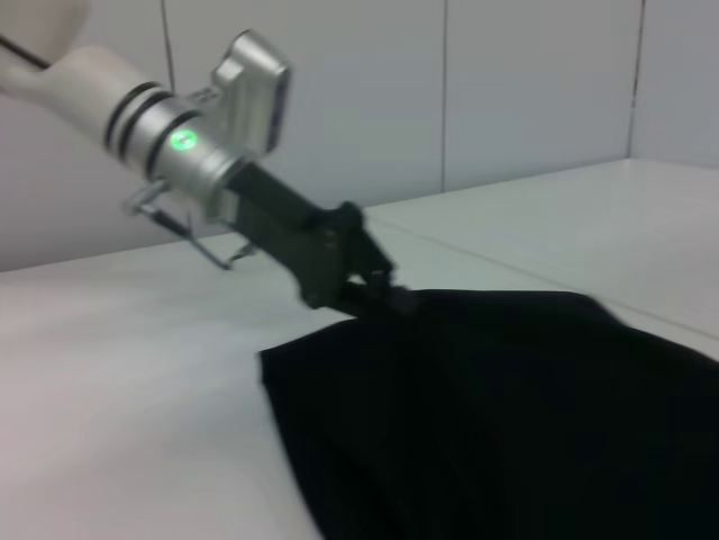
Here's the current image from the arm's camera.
the depth at the point at (398,242)? Answer: 0.797 metres.
distance camera the point at (599,268) Answer: 0.673 metres.
Distance, the point at (626,168) to the point at (658,235)? Answer: 0.441 metres.
dist the point at (599,268) to the point at (555,290)? Answer: 0.083 metres.
Range to the point at (271,520)? Answer: 0.334 metres.
distance camera the point at (555,290) Answer: 0.617 metres.
